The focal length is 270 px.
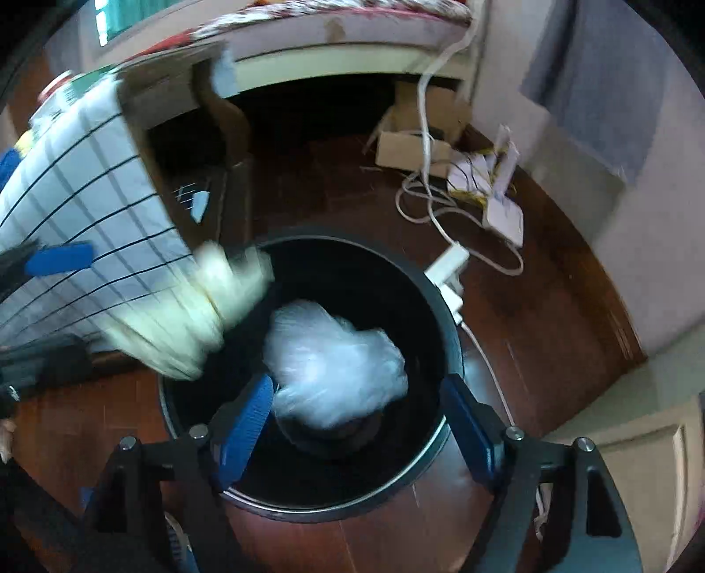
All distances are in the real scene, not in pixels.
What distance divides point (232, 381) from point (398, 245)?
1.363 ft

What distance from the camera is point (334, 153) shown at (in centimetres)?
74.2

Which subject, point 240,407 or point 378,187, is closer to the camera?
point 240,407

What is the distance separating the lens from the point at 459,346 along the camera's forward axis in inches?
7.40

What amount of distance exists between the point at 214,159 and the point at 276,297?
583 millimetres

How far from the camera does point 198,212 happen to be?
1.644 ft

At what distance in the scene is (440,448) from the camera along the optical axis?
5.95 inches

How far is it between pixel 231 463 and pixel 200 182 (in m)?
0.717

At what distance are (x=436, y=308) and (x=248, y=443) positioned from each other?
0.547 ft

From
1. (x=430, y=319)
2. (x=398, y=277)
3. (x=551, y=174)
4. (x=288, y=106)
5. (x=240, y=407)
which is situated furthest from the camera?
(x=288, y=106)

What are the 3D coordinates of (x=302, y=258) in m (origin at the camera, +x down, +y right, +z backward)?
(-0.044, -0.052, -0.261)

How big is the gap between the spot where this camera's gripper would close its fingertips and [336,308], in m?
0.192

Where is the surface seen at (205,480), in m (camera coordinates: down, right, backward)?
(0.044, -0.038, -0.049)

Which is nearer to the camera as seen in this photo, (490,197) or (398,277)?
(398,277)

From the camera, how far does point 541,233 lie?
584mm

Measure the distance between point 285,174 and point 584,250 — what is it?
0.826 meters

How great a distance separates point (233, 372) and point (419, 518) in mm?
346

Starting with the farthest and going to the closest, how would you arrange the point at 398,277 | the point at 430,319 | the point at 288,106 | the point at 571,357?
the point at 288,106 > the point at 571,357 > the point at 398,277 > the point at 430,319

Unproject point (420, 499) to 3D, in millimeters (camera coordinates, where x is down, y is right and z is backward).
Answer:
(298, 98, -325)

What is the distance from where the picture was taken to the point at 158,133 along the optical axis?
455 mm

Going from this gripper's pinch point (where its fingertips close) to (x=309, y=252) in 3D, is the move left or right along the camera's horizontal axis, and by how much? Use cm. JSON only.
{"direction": "left", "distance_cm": 4.6}

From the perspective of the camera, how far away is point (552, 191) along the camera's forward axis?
1.766ft

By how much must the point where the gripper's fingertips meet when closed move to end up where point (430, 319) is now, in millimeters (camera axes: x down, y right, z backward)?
(-24, 59, -79)

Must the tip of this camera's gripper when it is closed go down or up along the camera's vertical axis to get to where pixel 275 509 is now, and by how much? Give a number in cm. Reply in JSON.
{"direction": "down", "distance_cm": 9.1}

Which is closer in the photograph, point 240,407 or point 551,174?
point 240,407

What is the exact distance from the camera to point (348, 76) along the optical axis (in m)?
0.635

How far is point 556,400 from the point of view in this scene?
1.249ft
